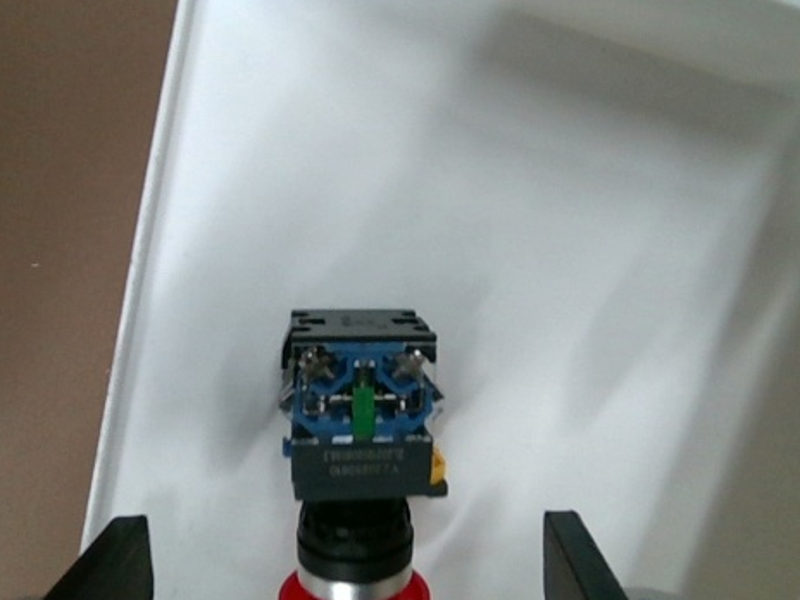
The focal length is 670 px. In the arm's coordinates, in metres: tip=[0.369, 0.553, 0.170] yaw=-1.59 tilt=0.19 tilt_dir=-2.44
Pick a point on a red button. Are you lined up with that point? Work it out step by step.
Red button: pixel (354, 556)
Where the gripper would land: (347, 524)
Offset right in the picture ~ 0.002 m
Offset up in the picture ~ -0.007 m
Picture right, in the arm's axes = (cos(yaw), sin(yaw)) = (cos(-1.59), sin(-1.59)) = (-0.019, -1.000)
Picture up, in the arm's axes = (-sin(yaw), cos(yaw)) = (1.000, -0.019)
Move = offset right * picture right + offset up * picture up = 0.002 * (-0.019, -1.000) + (-0.007) * (1.000, -0.019) = (-0.007, -0.002) m
Target = tip + move = (0.369, 0.553) + (-0.007, -0.002) = (0.362, 0.551) m
Distance to move = sqrt((-0.007)**2 + (-0.002)**2) = 0.007 m
Lined up (within 0.02 m)? 0.007 < 0.02, so yes
